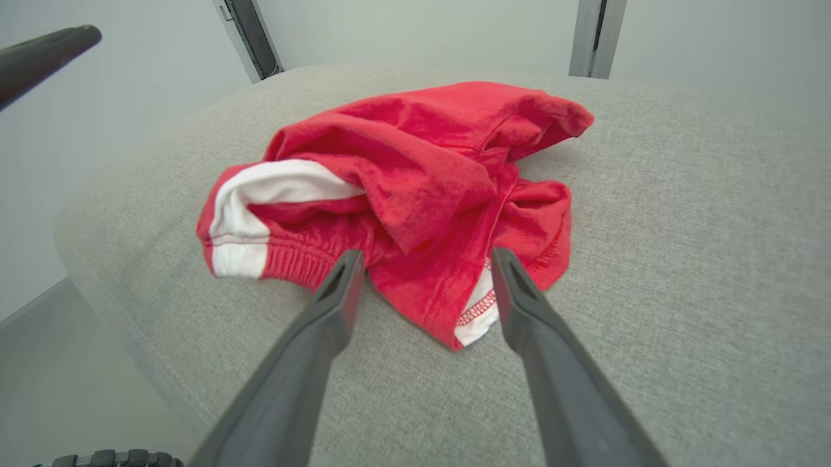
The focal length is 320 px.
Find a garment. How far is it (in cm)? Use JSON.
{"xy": [385, 179], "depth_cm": 15.2}
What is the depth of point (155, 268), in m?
0.27
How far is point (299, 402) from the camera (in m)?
0.06
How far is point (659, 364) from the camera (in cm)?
14.1
